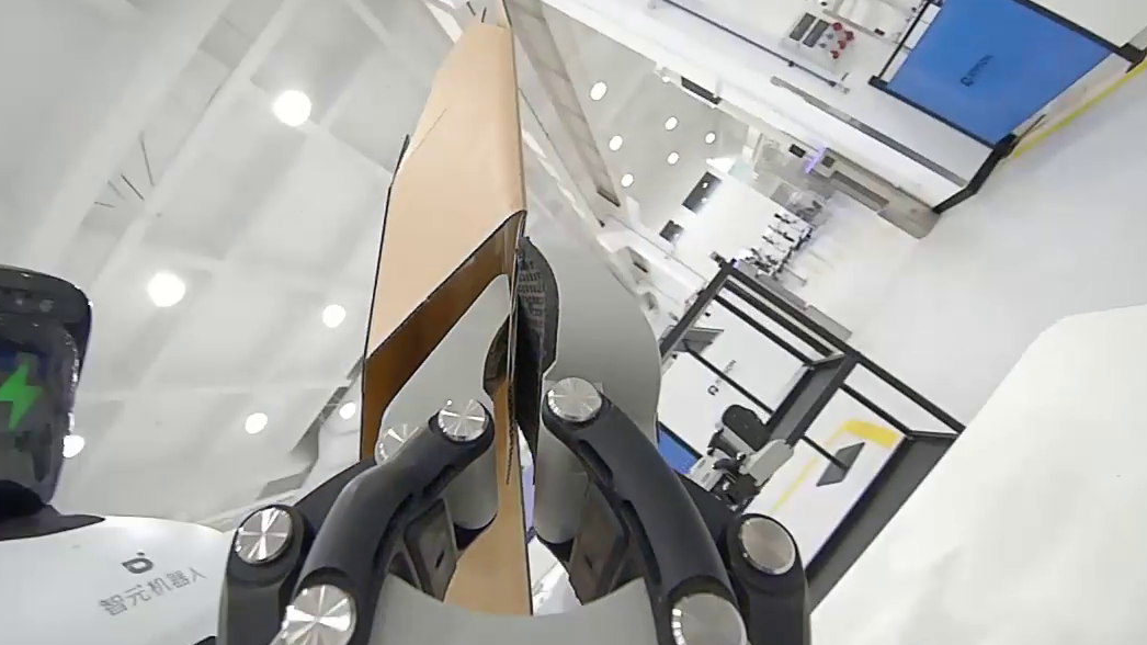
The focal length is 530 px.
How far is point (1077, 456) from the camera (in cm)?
43.4
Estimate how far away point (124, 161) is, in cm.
322.8
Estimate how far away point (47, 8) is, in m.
2.547
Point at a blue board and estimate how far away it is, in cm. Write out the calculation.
Location: (987, 61)
Endpoints: (927, 32), (1054, 98)
Size in pixels = sqrt((1054 - 927)**2 + (98 - 32)**2) = 143 px
Physical size ~ 90.9 cm
Distance = focal length * physical size / size in pixels = 530 * 90.9 / 143 = 336.9 cm
